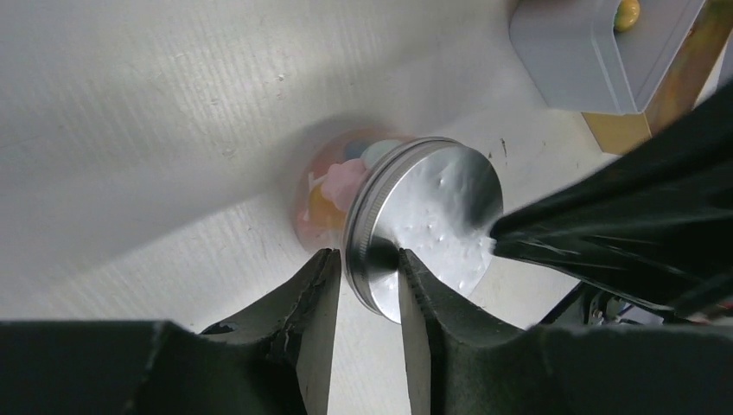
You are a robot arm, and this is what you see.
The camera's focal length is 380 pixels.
1. I'd like the distance from the camera to the surface at x=149, y=219. No need to be exact.
The camera is 15 cm from the surface at x=149, y=219.
2. How much distance separates the camera from the surface at x=185, y=37? No need to be exact.
14 cm or so.
3. Checking: how far is the surface at x=315, y=181 from my camera right now? No need to be exact.
It's 18 cm away.
4. Depth reading at the surface at x=536, y=226? No need to be exact.
About 15 cm.
5. What's the z-distance of the surface at x=471, y=222 from the camera? No need to be exact.
It's roughly 17 cm from the lens.
